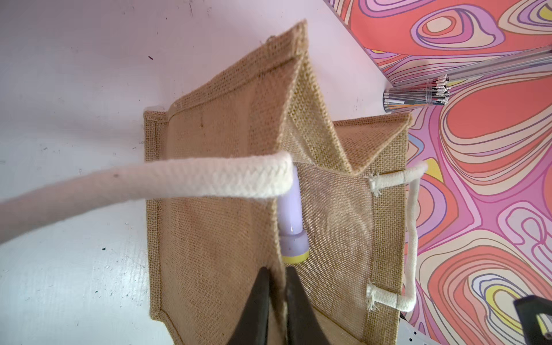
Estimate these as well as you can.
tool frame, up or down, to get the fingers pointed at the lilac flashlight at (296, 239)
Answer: down
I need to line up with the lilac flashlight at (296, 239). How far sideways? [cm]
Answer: right by 2.8
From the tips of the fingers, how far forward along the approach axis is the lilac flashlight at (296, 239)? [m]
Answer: 0.132
